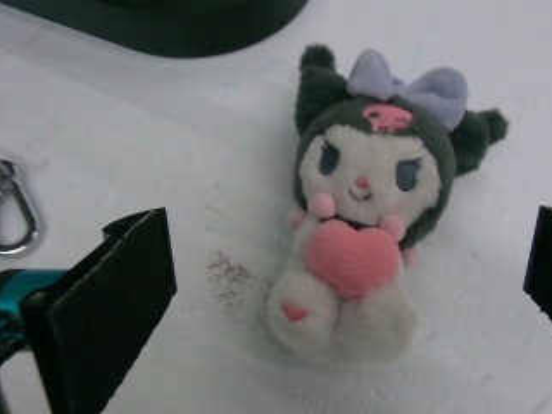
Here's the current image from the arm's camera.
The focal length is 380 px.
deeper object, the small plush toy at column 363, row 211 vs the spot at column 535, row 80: the spot at column 535, row 80
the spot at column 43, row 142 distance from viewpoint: 19.8 centimetres
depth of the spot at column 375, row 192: 12.5 centimetres
